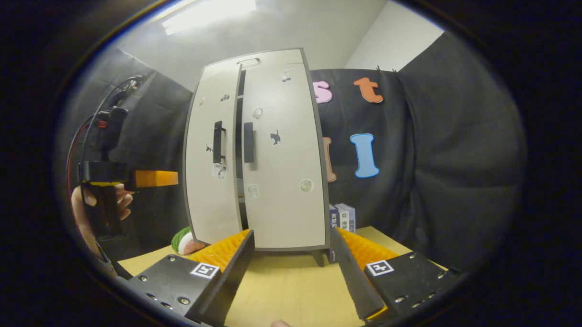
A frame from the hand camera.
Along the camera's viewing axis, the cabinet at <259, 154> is 20.5 in out.
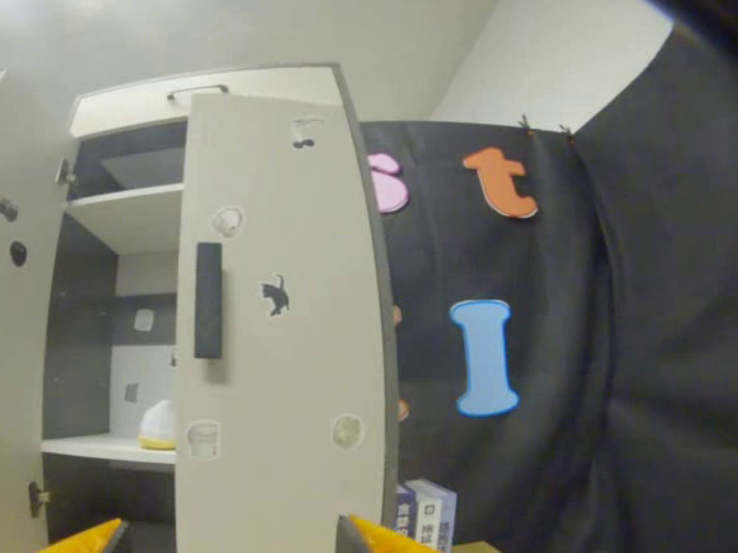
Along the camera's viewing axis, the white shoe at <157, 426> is 19.1 in out.
